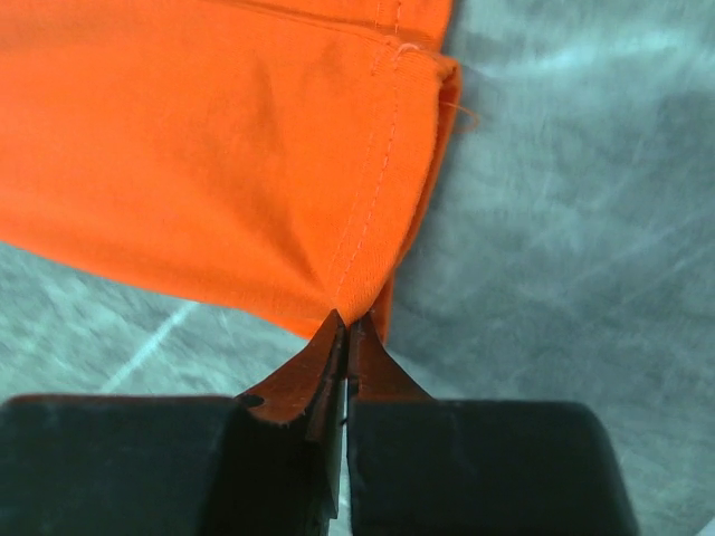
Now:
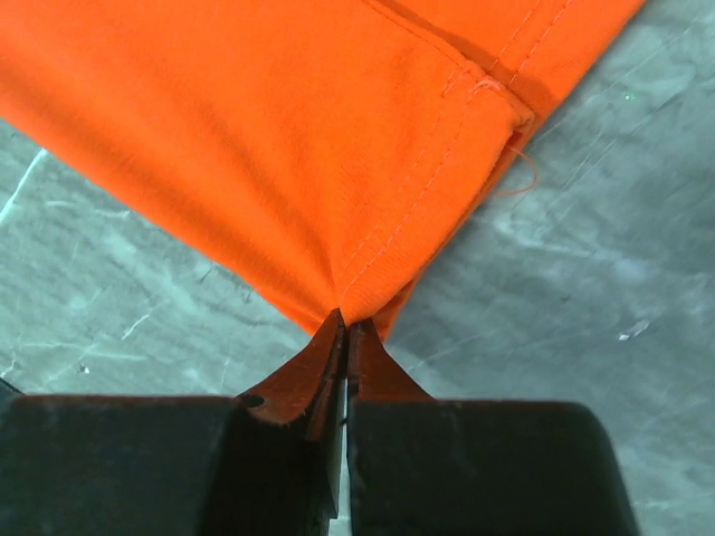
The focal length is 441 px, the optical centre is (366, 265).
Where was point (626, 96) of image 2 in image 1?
hidden
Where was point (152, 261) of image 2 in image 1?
hidden
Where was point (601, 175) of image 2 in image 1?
hidden
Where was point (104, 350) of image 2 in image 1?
out of view
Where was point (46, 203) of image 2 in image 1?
hidden
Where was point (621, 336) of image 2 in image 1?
out of view
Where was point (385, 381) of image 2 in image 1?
on the gripper
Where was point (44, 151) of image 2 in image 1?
hidden
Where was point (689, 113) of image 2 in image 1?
hidden
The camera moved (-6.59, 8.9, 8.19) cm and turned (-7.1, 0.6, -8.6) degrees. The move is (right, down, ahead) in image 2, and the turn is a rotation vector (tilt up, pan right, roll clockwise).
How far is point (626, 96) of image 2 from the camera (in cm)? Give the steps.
Match in image 1: hidden, so can't triangulate
Depth ≈ 10.1 cm
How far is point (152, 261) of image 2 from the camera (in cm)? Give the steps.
Match in image 1: hidden, so can't triangulate
Depth ≈ 18.1 cm
